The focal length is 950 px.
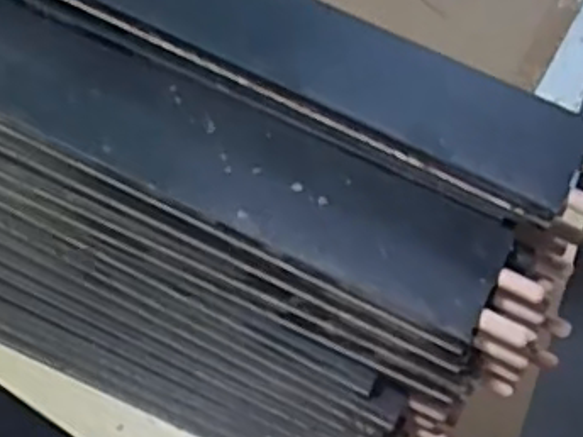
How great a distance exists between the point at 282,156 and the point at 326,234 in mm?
41

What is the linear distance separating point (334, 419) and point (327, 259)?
11.5 cm

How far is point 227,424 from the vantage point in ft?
1.64

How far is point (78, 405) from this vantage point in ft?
1.73

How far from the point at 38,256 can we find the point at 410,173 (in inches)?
7.63

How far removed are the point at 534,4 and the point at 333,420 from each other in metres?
0.47

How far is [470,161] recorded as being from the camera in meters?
0.37

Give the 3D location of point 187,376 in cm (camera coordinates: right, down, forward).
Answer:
(-5.3, 8.1, 48.4)

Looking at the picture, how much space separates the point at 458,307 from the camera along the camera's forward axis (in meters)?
0.35

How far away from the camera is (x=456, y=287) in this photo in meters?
0.35

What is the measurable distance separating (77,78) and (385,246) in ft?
0.48

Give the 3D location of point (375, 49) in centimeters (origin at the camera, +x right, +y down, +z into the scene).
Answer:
(3.6, -7.2, 40.3)

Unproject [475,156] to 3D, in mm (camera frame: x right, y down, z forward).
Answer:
(72, -24, 370)

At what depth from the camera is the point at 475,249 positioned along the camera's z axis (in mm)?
361

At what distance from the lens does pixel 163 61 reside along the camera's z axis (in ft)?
1.31

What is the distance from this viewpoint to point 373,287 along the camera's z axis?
0.35m

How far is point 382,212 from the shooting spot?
368 mm
